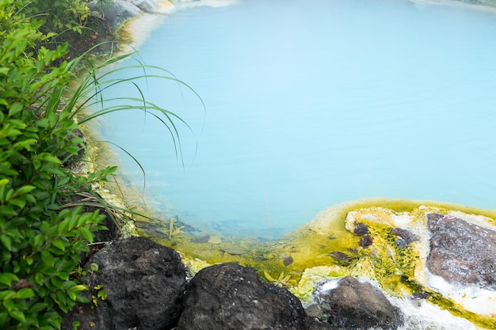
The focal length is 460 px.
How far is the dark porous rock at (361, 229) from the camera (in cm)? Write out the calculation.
Opposite edges: (353, 231), (369, 231)
True size ≈ 8.6 cm
Size in pixels = 369 - 353 = 16 px
Depth = focal length * true size / size in pixels = 460 * 8.6 / 16 = 247.2 cm
